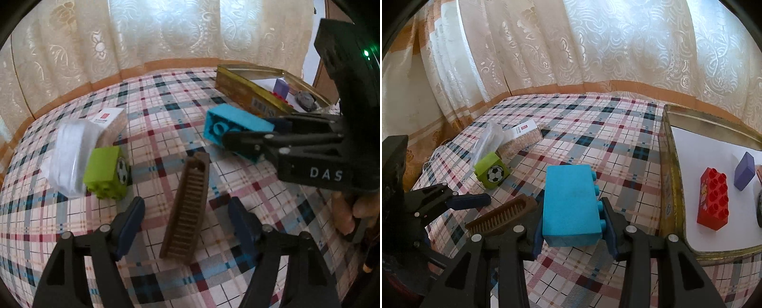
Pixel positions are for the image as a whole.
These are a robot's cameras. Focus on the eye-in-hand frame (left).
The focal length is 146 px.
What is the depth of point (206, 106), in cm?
22.3
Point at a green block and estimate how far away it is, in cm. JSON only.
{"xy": [105, 171], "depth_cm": 10.7}
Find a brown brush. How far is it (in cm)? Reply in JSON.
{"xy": [187, 209], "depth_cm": 10.8}
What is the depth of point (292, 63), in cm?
37.8
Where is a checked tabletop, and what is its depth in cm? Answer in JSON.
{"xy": [154, 114], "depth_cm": 20.5}
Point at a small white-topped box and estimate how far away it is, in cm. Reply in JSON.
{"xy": [112, 118], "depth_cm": 16.3}
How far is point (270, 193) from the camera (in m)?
0.13
